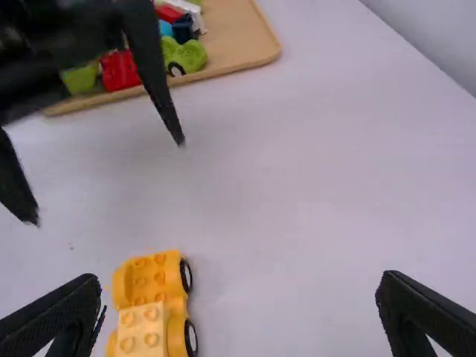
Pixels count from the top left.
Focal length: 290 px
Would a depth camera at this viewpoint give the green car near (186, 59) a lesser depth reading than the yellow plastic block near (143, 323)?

No.

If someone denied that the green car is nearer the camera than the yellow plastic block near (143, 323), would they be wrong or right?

Right.

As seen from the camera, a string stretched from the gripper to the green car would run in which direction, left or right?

Left.

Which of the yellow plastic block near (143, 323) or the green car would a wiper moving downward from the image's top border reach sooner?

The green car.

